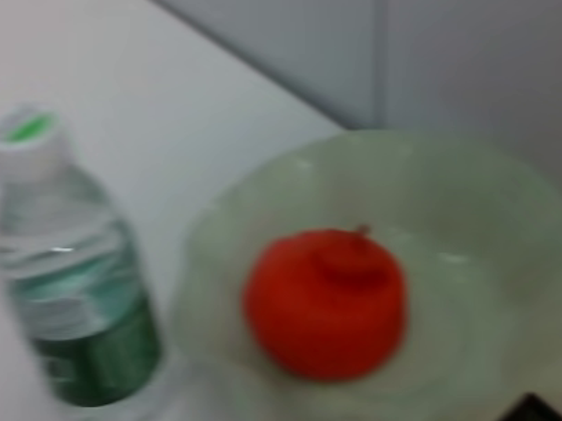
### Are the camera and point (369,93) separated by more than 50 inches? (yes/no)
no

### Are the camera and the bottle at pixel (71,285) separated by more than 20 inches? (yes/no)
no

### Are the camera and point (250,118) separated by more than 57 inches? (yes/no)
no

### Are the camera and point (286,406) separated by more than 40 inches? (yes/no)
no

